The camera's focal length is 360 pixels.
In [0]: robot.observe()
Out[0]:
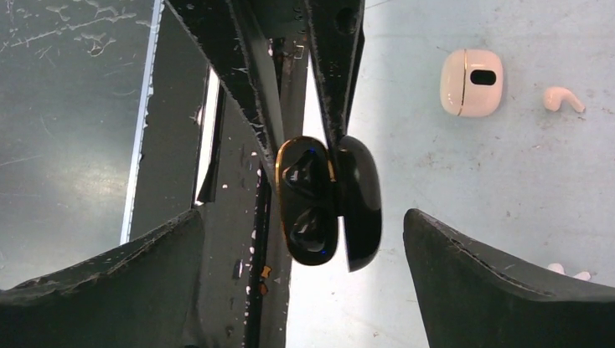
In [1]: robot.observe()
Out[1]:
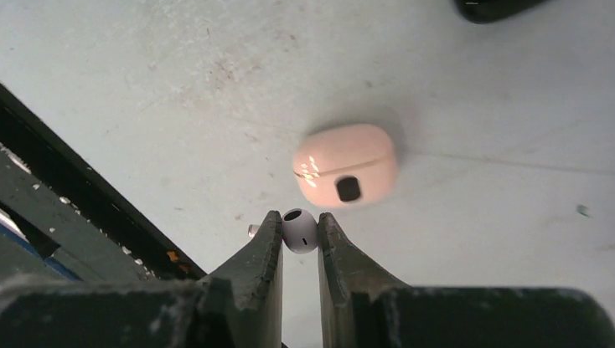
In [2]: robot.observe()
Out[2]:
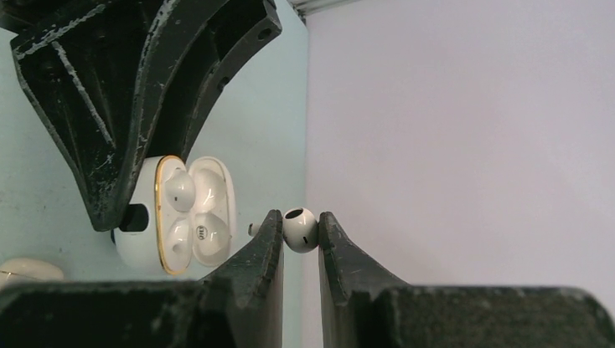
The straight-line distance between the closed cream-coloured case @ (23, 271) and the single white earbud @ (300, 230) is 0.287 m.
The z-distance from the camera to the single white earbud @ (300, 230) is 0.140 m.
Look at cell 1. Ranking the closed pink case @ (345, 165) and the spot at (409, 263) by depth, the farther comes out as the spot at (409, 263).
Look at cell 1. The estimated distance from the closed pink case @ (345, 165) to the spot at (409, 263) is 0.116 m.
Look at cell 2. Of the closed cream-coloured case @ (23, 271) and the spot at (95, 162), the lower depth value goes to the spot at (95, 162).
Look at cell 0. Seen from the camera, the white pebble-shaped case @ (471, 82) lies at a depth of 0.274 m.
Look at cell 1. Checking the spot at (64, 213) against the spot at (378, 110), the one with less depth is the spot at (378, 110).
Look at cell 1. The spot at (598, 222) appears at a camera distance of 0.231 m.
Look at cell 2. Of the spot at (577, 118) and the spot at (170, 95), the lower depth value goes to the spot at (170, 95).
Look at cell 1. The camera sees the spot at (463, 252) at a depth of 0.251 m.
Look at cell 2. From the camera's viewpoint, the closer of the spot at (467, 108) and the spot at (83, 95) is the spot at (83, 95).
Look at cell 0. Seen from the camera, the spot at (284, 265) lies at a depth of 0.306 m.
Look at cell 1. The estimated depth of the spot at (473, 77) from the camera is 0.177 m.
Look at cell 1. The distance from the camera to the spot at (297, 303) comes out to 0.291 m.
